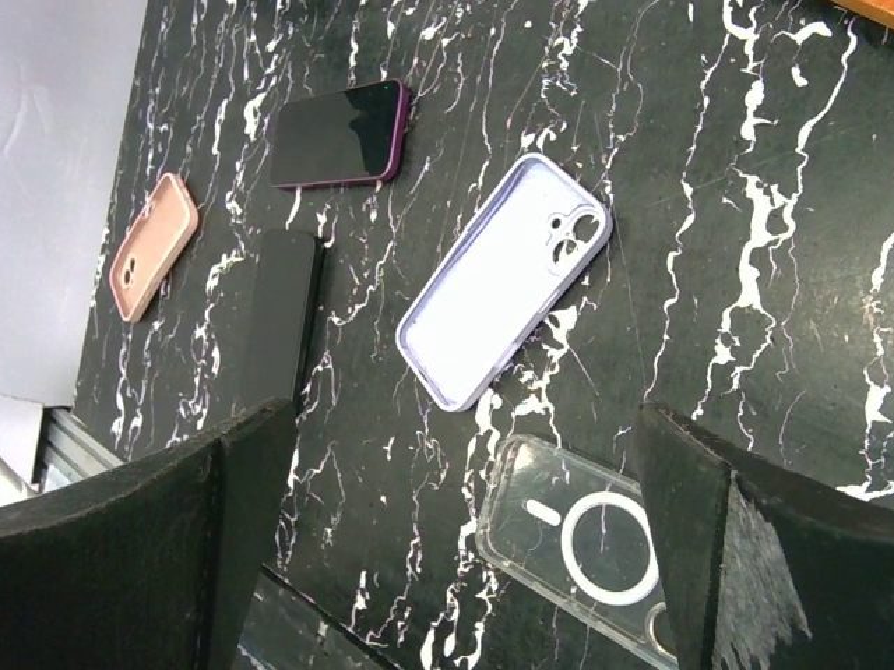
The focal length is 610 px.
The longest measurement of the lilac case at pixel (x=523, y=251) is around 15.3 cm.
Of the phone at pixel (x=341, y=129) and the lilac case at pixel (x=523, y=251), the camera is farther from the phone.
